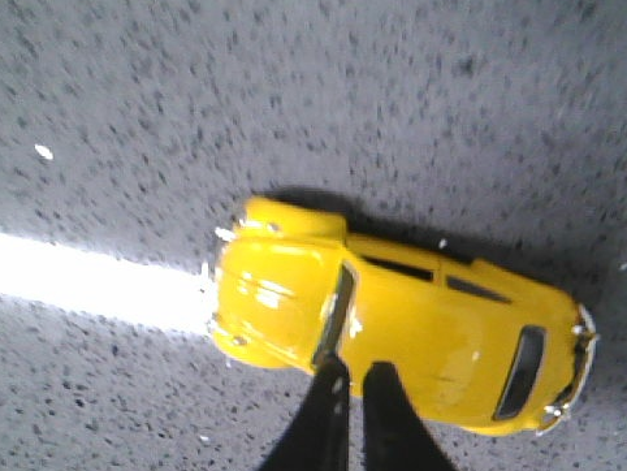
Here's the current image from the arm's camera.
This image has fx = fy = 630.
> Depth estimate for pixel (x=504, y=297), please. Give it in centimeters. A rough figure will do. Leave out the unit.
16
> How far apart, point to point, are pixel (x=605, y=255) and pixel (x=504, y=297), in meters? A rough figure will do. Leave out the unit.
0.05
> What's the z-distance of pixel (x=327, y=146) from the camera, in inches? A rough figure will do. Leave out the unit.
8
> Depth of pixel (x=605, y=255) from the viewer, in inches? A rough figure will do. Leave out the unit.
7
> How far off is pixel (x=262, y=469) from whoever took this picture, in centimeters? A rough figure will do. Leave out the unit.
8
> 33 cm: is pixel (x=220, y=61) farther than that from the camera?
No.
